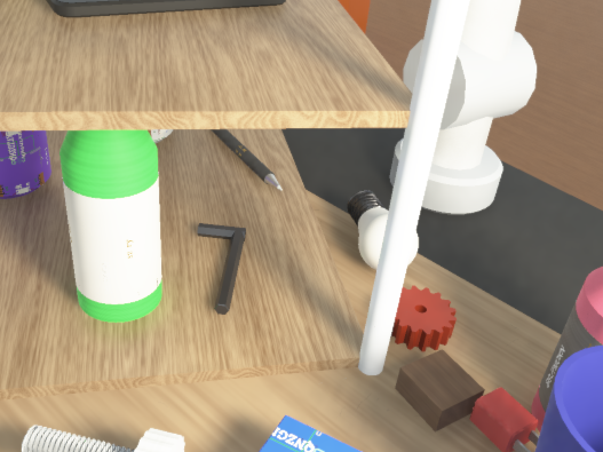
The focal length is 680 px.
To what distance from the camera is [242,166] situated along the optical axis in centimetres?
59.3

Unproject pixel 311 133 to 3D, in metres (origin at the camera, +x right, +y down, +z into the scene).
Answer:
(0.010, -0.092, 0.678)

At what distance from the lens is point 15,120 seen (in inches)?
11.23

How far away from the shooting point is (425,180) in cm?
33.9

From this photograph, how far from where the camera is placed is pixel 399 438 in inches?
14.83

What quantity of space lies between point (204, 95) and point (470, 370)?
24.2 centimetres

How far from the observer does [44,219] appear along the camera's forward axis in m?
0.501

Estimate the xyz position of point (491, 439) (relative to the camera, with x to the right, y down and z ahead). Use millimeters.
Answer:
(107, 120, 378)

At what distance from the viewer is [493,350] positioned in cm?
44.3

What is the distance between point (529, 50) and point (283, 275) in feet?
0.877

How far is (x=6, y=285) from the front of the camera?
438 millimetres

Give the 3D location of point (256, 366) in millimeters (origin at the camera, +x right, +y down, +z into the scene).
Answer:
(-26, 83, 400)

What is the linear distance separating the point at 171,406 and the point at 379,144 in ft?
1.228

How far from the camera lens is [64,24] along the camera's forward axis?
1.220 feet

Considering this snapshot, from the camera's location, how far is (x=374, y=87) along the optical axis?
34.1cm

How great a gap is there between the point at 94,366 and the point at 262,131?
325 millimetres

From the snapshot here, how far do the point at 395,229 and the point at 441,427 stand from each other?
0.121 meters
